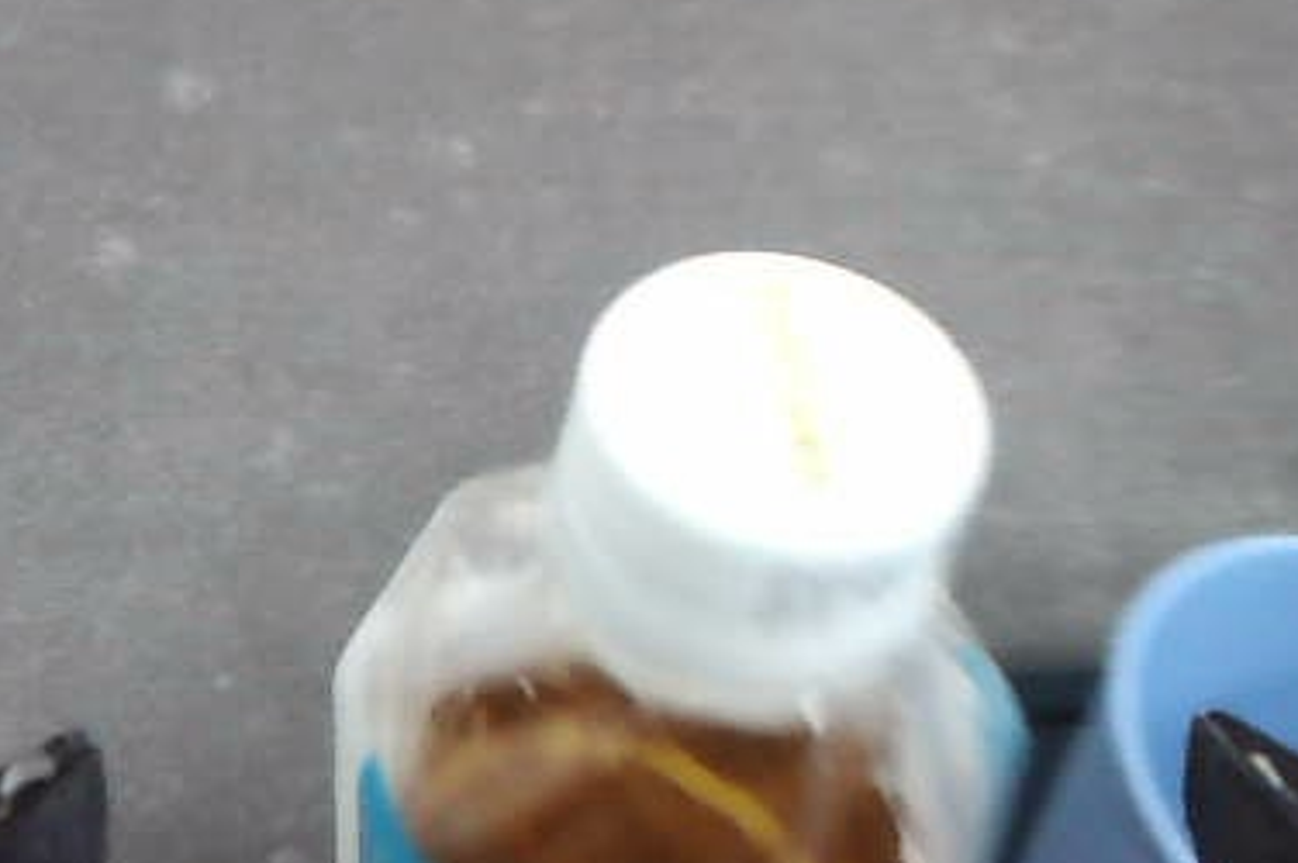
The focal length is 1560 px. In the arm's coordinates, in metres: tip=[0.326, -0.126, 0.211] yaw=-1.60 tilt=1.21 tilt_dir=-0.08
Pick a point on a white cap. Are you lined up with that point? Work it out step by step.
White cap: at (775, 436)
Spot straight below the gripper: (656, 795)
Gap right in the image: about 0.005 m
Gap up in the image: about 0.011 m
Image right, in the arm's axes = (cos(yaw), sin(yaw)) = (cos(-1.60), sin(-1.60)) = (-0.029, -1.000)
Image up, in the arm's axes = (-sin(yaw), cos(yaw)) = (1.000, -0.029)
Move = gap right * image right + gap up * image up = 0.005 * (-0.029, -1.000) + 0.011 * (1.000, -0.029) = (0.011, -0.005) m
Goal = tip + move = (0.326, -0.126) + (0.011, -0.005) = (0.337, -0.131) m
Length of the move = sqrt(0.011^2 + (-0.005)^2) = 0.012 m
Lined up (within 0.02 m)? 0.012 < 0.02, so yes
